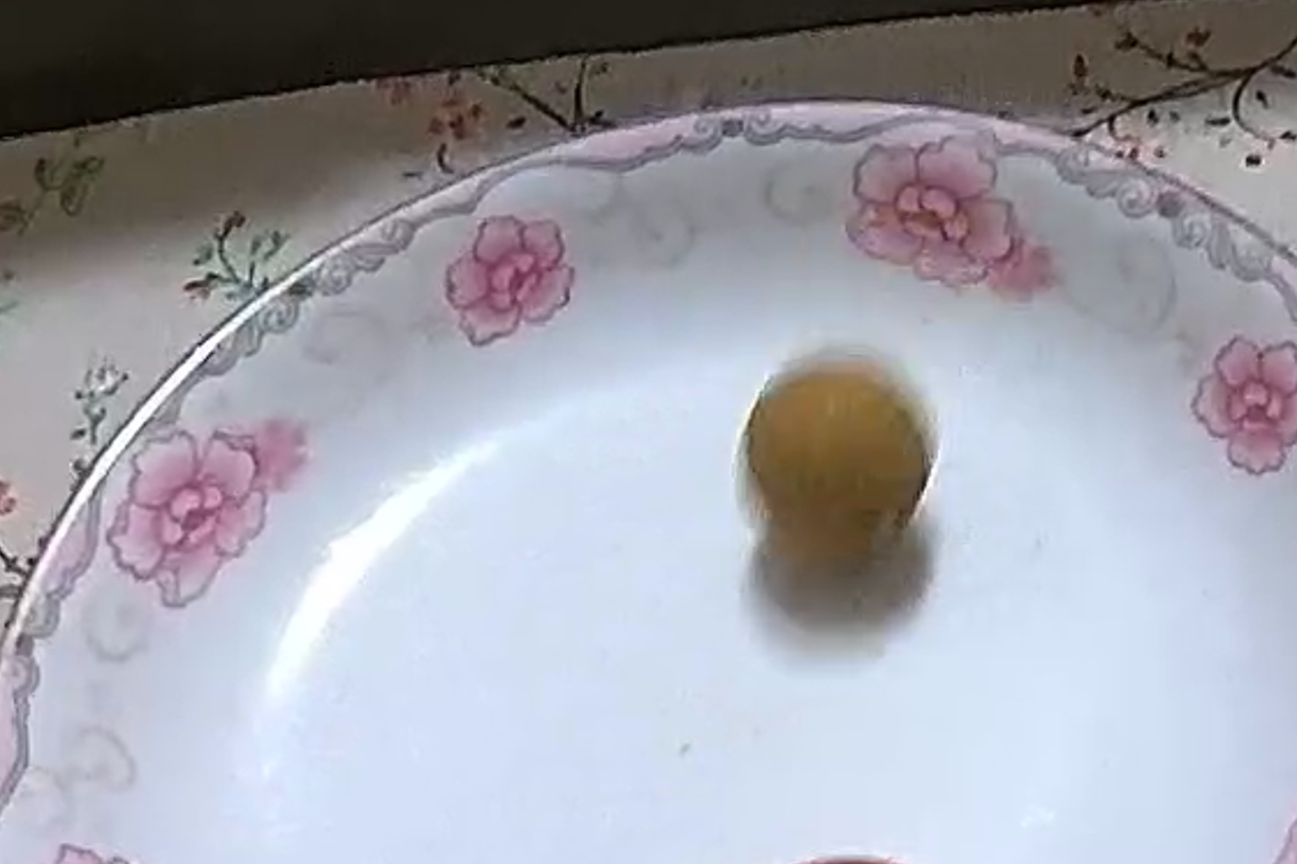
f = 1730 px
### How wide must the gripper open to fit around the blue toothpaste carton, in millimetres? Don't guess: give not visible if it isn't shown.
not visible

### Locate a small tan round fruit and estimate the distance from the camera (millimetres). Don't guess: give not visible if it isn't shown.
(834, 450), 217 mm

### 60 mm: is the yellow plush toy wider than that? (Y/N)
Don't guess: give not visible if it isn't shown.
not visible

